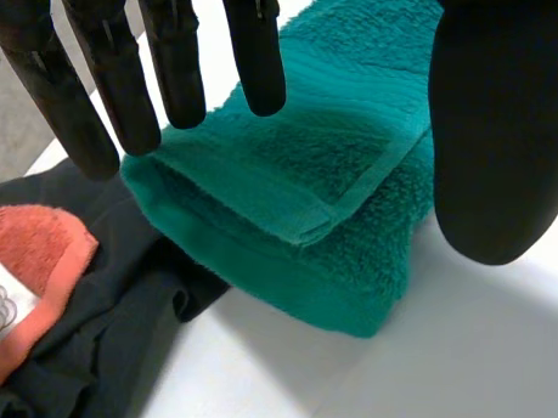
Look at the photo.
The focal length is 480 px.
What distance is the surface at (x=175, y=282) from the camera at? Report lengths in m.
0.214 m
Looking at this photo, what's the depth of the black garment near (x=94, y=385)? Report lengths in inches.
8.3 in
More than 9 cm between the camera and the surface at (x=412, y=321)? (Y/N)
Y
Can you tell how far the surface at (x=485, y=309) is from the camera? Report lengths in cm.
15.9 cm
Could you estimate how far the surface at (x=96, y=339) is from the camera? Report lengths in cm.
22.3 cm
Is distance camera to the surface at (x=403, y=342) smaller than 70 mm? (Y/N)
N
